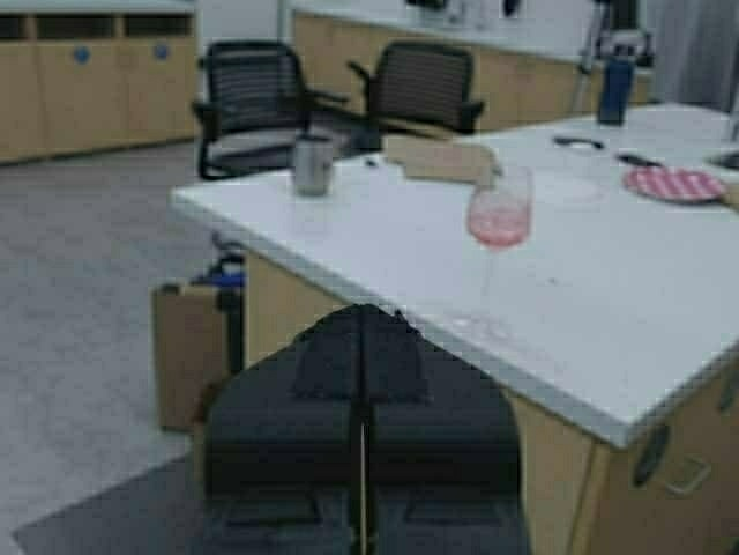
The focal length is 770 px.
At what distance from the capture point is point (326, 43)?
5.001 meters

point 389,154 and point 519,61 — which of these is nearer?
point 389,154

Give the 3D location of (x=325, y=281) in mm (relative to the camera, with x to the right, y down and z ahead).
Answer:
(-71, -29, 1125)

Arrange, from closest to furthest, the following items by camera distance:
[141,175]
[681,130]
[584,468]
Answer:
[584,468] < [681,130] < [141,175]

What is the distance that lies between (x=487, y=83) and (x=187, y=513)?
3373 millimetres

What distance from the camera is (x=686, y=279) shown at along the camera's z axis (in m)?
1.183

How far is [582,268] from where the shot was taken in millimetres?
1190

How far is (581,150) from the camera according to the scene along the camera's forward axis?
6.190ft

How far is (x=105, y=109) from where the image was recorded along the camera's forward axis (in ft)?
12.837

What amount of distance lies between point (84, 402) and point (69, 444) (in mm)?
184

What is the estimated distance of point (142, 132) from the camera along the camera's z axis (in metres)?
4.119

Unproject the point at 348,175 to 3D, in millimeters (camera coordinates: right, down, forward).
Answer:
(-51, -255, 1552)

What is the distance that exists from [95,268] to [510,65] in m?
2.587

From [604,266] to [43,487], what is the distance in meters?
1.419

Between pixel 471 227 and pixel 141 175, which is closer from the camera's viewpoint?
pixel 471 227

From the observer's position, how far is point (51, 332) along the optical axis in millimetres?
2478

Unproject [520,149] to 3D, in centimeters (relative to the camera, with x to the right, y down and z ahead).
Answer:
(35.5, -36.6, 185.5)

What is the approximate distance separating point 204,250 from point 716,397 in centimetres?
239.6

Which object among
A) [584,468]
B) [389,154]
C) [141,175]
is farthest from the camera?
[141,175]

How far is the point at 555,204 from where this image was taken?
4.871 ft

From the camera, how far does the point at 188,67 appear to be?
13.694 ft

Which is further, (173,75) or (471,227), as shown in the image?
(173,75)

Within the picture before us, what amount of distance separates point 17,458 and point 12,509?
0.184 m
